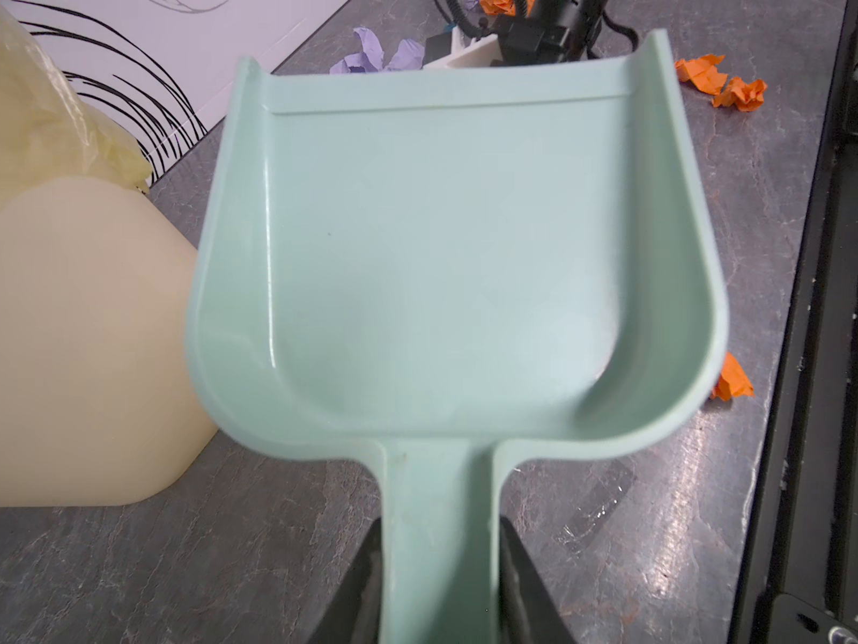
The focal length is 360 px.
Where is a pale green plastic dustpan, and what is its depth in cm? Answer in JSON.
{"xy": [459, 302], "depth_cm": 11.9}
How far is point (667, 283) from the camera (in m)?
0.10
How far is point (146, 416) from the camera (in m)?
0.24
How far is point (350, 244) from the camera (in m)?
0.12
